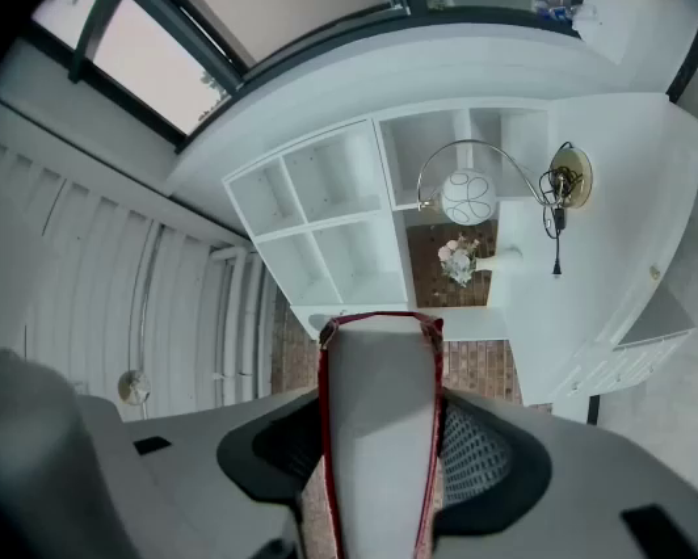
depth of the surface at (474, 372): 1.04 m.
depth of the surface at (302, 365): 1.63 m.
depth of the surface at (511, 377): 0.92 m.
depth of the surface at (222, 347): 1.68 m.
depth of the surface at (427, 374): 0.09 m.
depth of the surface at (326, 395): 0.10 m.
